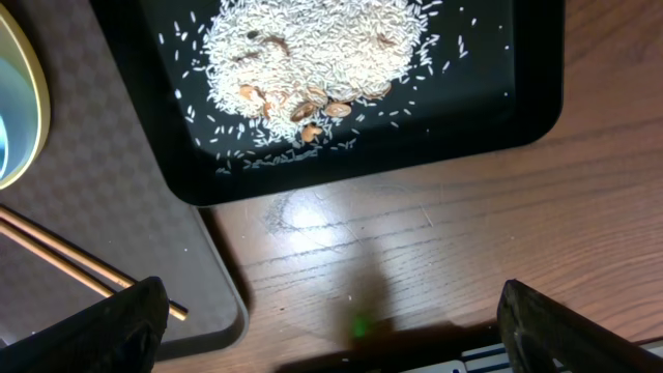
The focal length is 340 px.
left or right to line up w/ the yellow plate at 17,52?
left
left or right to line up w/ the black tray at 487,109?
right
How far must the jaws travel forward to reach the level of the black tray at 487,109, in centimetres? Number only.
18.0
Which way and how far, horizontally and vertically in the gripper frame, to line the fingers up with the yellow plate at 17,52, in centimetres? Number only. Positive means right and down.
[-21.8, -5.9]
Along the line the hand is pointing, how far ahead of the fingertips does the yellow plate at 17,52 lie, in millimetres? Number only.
176
